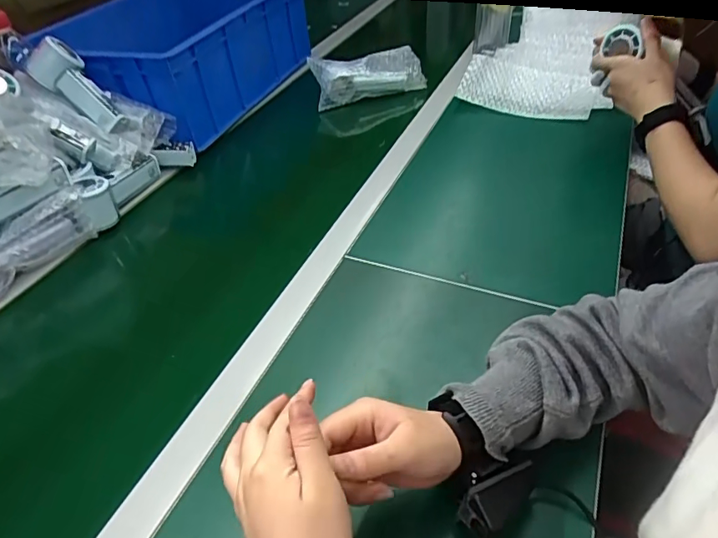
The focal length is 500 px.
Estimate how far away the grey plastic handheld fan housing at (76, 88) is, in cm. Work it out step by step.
Edges: (34, 49), (126, 123)
Real span ≈ 17.8 cm
Span in the image = √((126 − 34)² + (123 − 49)²) = 118 px
Distance from the camera = focal length × real span ÷ span in the image = 500 × 17.8 ÷ 118 = 75.4 cm
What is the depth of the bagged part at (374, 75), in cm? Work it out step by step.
Edges: (318, 84), (420, 61)
Real span ≈ 18.9 cm
Span in the image = √((420 − 318)² + (84 − 61)²) = 105 px
Distance from the camera = focal length × real span ÷ span in the image = 500 × 18.9 ÷ 105 = 90.0 cm
